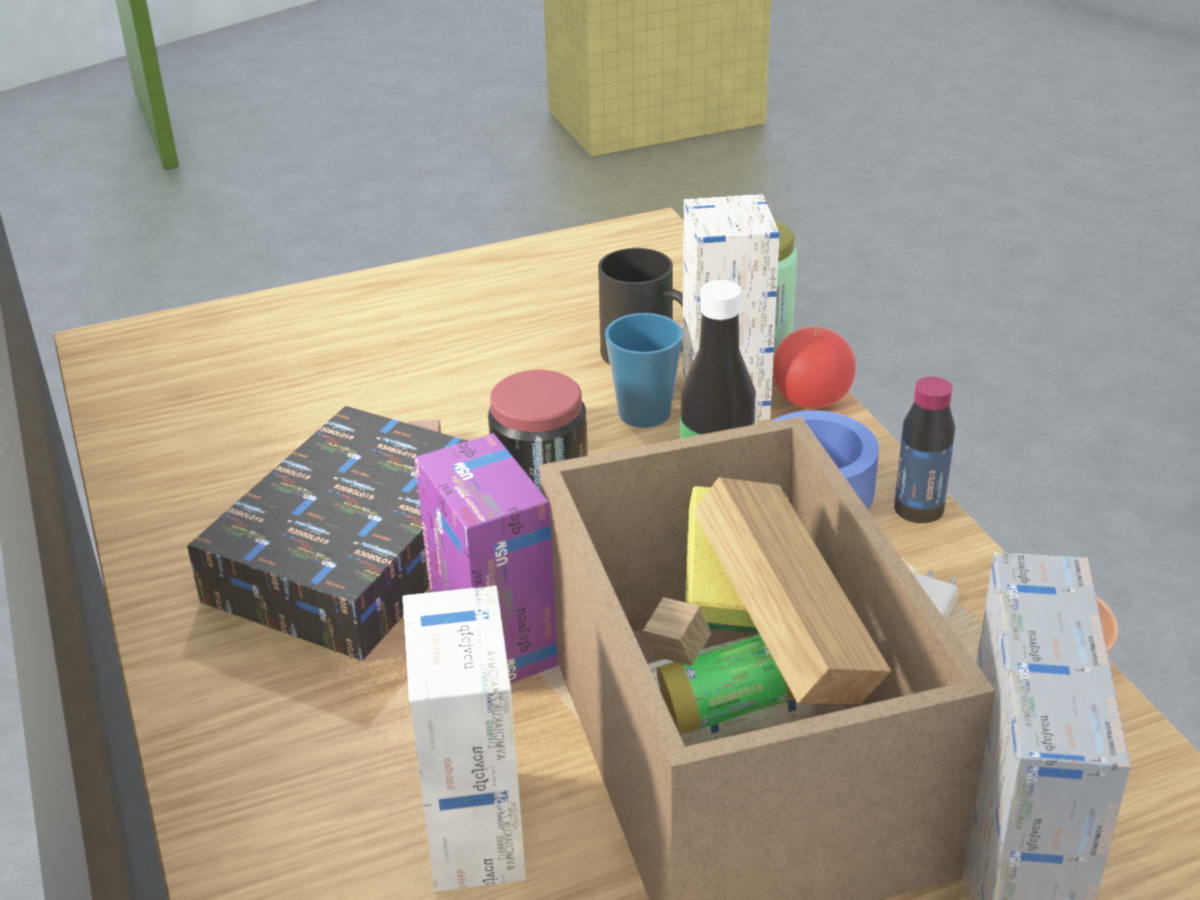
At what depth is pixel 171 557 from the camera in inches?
50.85

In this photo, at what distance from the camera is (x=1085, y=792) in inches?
32.70

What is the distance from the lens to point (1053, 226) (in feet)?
10.436

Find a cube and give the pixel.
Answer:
(677, 631)

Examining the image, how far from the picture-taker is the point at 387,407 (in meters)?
1.468

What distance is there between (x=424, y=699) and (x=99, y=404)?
71.7 centimetres

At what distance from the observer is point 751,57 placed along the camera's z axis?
351.3 cm

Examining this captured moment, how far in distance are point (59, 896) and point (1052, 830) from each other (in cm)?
51.8

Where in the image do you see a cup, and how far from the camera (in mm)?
(644, 371), 1385 mm

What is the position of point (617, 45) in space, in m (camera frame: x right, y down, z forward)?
(0.038, -0.885, 3.372)

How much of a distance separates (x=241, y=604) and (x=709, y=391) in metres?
0.405

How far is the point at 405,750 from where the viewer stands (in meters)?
1.107

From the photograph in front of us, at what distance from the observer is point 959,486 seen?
8.102 ft

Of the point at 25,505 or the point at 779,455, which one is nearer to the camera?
the point at 25,505

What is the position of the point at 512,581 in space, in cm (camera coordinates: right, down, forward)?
(-6.3, 9.4, 110.5)

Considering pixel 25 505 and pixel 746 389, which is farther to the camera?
pixel 746 389

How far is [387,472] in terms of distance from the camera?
1280 millimetres

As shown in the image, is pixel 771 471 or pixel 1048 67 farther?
pixel 1048 67

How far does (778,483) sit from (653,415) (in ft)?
0.937
